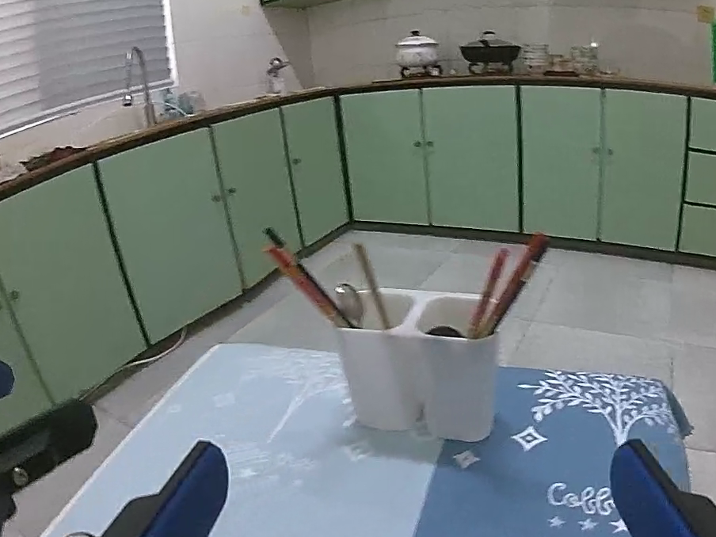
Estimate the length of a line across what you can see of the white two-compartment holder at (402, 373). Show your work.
Physical size ~ 13.8 cm
Edge pixels: (342, 358), (495, 370)
Size in the image = sqrt((495 - 342)**2 + (370 - 358)**2) = 153 px
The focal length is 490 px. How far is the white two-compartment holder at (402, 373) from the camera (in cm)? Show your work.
Distance = focal length * physical size / size in the image = 490 * 13.8 / 153 = 44.2 cm
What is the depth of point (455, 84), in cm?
200.1
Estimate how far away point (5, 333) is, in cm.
103.0
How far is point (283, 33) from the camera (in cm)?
249.7
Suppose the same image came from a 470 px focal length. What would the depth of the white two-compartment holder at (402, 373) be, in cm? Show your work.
Distance = focal length * physical size / size in the image = 470 * 13.8 / 153 = 42.4 cm
